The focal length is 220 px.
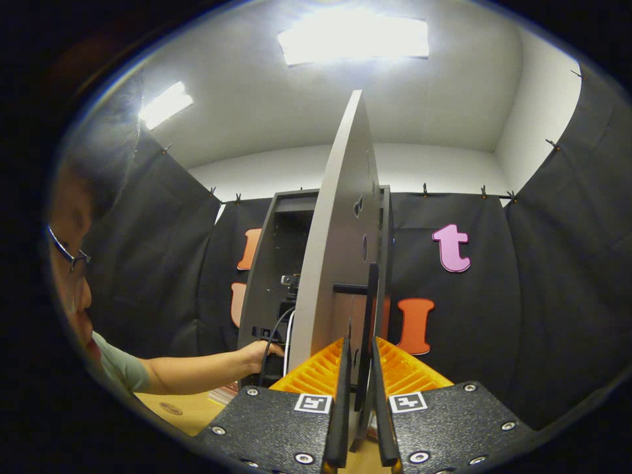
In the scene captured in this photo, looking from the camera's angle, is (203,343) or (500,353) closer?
(500,353)

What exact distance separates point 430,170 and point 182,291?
2.50 m

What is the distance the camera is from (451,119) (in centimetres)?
161.6

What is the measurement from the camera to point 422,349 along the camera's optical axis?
2.494ft

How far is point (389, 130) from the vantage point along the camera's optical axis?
2.03 metres

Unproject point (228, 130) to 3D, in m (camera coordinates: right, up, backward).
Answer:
(-1.187, 1.505, -2.203)

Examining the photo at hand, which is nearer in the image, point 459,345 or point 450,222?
point 459,345

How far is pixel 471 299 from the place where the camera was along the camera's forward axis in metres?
0.78

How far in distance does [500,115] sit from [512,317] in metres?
2.37

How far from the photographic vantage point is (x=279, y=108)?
1895 mm

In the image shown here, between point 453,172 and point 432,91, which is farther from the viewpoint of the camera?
point 453,172

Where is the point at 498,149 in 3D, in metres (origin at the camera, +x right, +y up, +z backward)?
(2.130, 1.281, -1.610)

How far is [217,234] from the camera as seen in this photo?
4.130 ft

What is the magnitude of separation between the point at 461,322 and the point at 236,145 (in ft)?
10.22

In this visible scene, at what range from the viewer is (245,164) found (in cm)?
251.1

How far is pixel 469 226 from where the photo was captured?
976 mm

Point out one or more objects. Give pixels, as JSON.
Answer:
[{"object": "door", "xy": [336, 263]}, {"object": "wooden tabletop", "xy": [180, 410]}]

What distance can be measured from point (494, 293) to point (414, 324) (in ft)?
1.52
